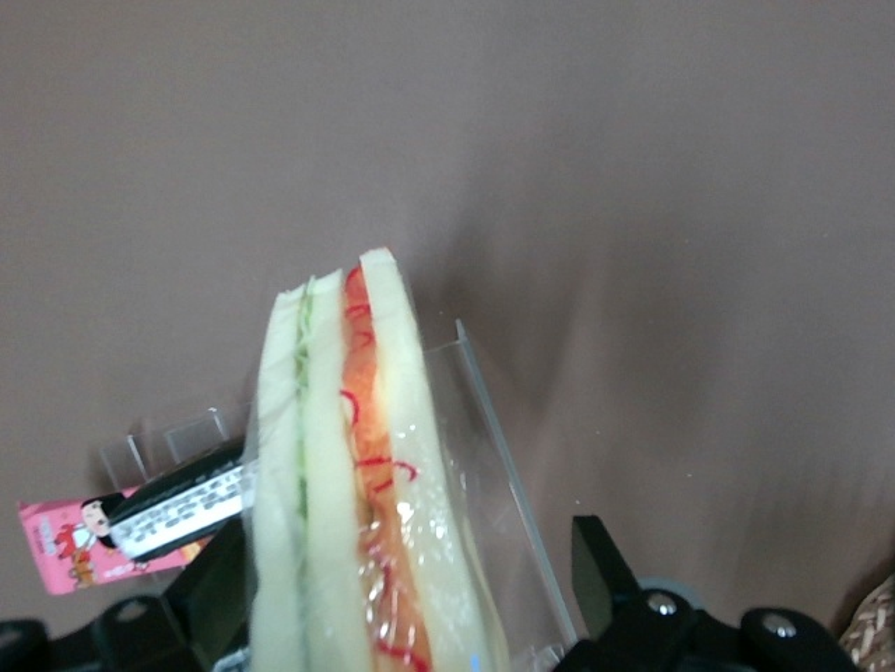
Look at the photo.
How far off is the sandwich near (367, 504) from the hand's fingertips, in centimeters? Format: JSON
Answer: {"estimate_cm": 2.7}
